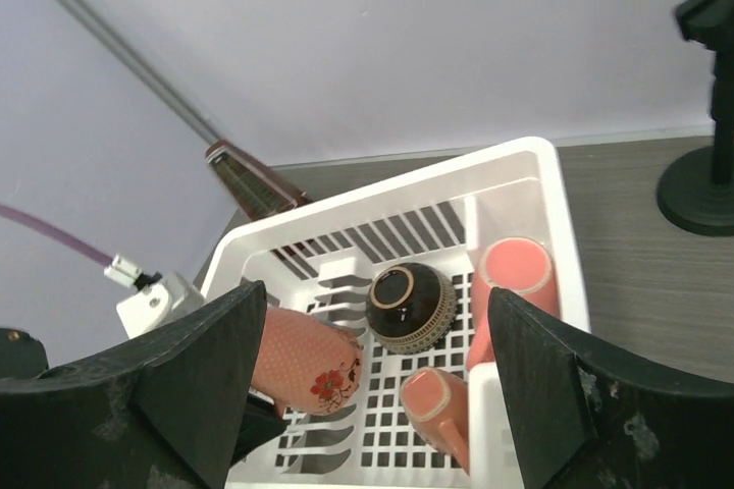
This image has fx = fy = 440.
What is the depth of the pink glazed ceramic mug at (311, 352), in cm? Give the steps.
True span ≈ 7.4 cm
Edge pixels: (299, 410), (318, 320)
Span in pixels = √((318 − 299)² + (410 − 320)²) = 92 px
Distance from the camera = focal length × true span ÷ span in pixels = 440 × 7.4 ÷ 92 = 35.4 cm
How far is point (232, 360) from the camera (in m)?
0.118
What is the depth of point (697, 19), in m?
0.309
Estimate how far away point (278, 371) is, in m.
0.337
